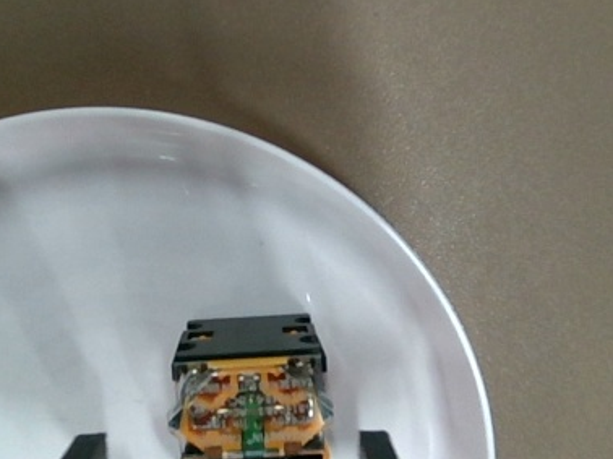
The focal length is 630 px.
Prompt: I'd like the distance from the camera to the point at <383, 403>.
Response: 16.9 centimetres or so.

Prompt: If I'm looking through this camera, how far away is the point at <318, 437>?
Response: 14.3 centimetres or so.

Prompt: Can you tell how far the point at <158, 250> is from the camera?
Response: 15.9 centimetres from the camera.

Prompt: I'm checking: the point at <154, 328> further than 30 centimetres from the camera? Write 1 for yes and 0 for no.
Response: 0

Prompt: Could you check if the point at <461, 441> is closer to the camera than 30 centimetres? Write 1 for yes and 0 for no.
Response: 1

